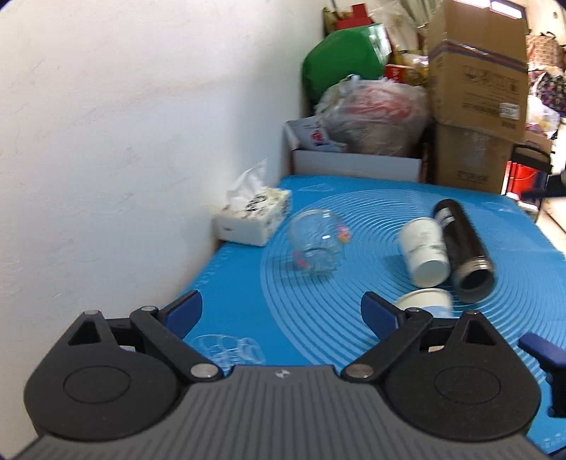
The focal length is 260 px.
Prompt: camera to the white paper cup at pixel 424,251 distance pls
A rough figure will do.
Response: Approx. 29 cm

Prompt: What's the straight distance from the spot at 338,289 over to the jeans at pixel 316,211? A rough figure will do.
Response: I don't see any jeans in this image.

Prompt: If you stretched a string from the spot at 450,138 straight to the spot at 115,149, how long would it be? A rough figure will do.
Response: Approx. 77 cm

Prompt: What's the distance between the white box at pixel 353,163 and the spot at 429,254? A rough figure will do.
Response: Approx. 45 cm

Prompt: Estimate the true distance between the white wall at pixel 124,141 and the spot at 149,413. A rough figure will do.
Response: Approx. 27 cm

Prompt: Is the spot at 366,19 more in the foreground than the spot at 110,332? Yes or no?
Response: No

